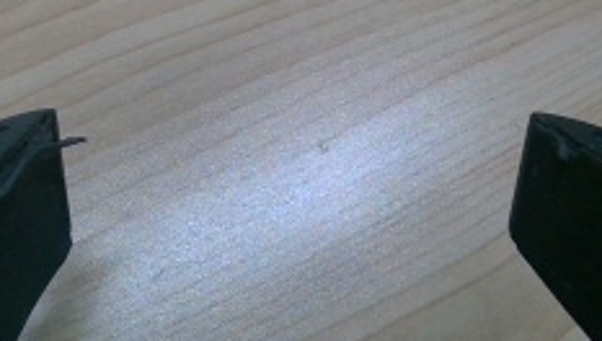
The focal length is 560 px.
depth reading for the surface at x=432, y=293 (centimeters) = 12.9
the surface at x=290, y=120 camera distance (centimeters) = 14.2
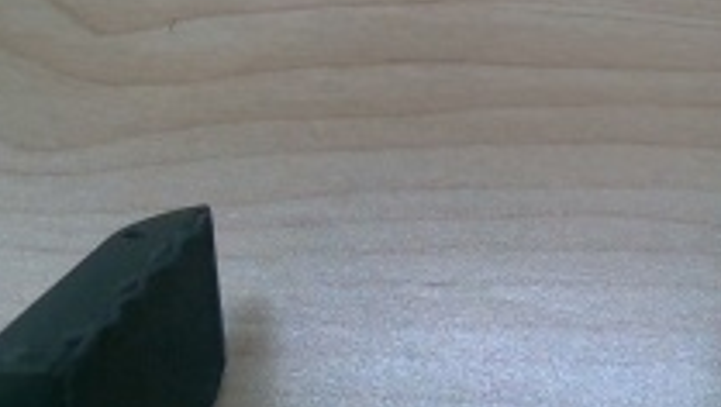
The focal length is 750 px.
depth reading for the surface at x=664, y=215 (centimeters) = 11.0
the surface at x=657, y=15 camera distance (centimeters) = 12.9
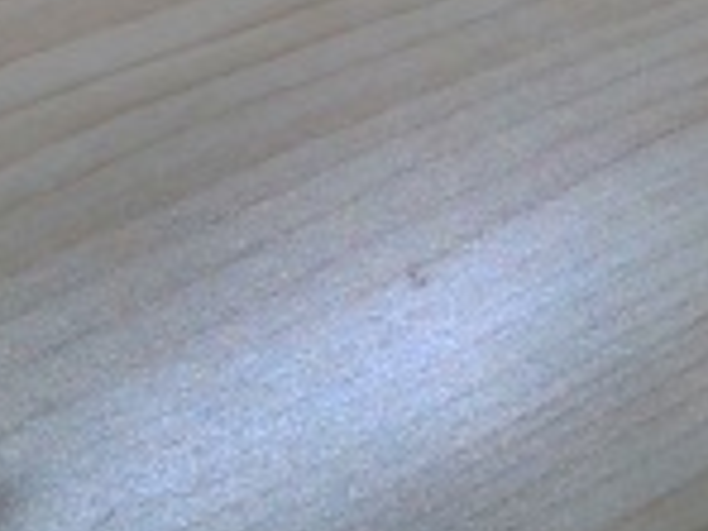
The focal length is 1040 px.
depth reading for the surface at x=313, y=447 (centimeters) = 12.1
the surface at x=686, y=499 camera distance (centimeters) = 12.8
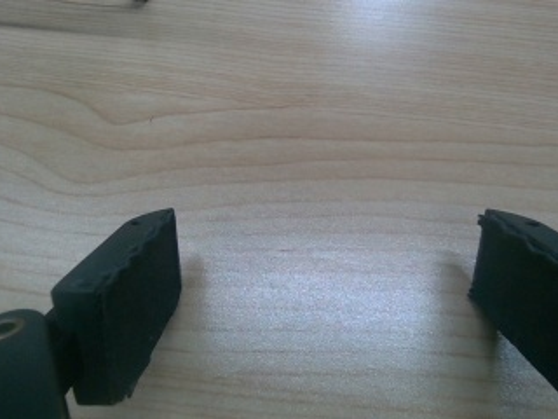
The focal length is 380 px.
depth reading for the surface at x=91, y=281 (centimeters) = 6.2
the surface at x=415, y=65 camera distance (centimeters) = 14.4
